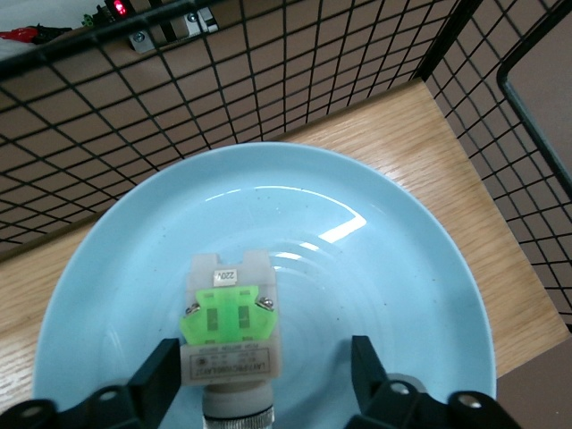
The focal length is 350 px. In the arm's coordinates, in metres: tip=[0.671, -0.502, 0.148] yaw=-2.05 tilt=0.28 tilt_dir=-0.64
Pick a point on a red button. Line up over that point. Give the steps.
Red button: pixel (229, 322)
Where the gripper would land: (267, 349)
Error right in the image ≈ -0.013 m
Error up in the image ≈ 0.017 m
Image right, in the arm's axes = (cos(yaw), sin(yaw)) = (cos(-2.05), sin(-2.05)) = (-0.461, -0.887)
Image up, in the arm's axes = (-sin(yaw), cos(yaw)) = (0.887, -0.461)
Move = error right × image right + error up × image up = -0.013 × (-0.461, -0.887) + 0.017 × (0.887, -0.461) = (0.021, 0.004) m
Target = tip + move = (0.671, -0.502) + (0.021, 0.004) = (0.692, -0.498) m
Distance to move = √(0.021² + 0.004²) = 0.021 m
Lined up to begin with (within 0.02 m)? 0.021 ≥ 0.02, so no
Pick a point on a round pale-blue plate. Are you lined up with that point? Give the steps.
Round pale-blue plate: pixel (374, 258)
Where the gripper would land: (267, 349)
Error right in the image ≈ 0.053 m
Error up in the image ≈ 0.042 m
Image right, in the arm's axes = (cos(yaw), sin(yaw)) = (cos(-2.05), sin(-2.05)) = (-0.461, -0.887)
Image up, in the arm's axes = (-sin(yaw), cos(yaw)) = (0.887, -0.461)
Move = error right × image right + error up × image up = 0.053 × (-0.461, -0.887) + 0.042 × (0.887, -0.461) = (0.013, -0.066) m
Target = tip + move = (0.671, -0.502) + (0.013, -0.066) = (0.684, -0.568) m
Distance to move = √(0.013² + (-0.066)²) = 0.067 m
Lined up (within 0.02 m)? 0.067 ≥ 0.02, so no
